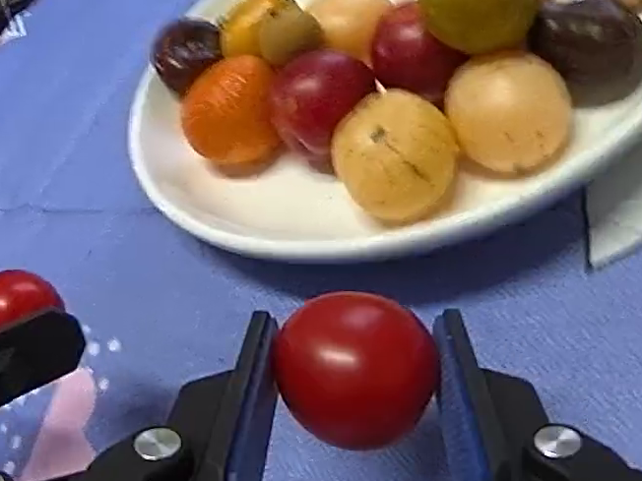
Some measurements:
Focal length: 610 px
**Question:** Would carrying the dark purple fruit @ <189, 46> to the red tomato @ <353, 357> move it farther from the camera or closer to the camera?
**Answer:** Closer.

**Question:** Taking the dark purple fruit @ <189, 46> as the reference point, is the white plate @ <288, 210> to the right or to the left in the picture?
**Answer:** Right.

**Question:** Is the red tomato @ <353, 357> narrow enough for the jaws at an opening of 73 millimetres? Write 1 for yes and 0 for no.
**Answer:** 1

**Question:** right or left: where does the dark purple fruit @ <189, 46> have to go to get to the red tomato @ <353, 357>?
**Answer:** Right.

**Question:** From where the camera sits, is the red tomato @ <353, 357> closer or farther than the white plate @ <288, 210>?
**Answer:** Closer.

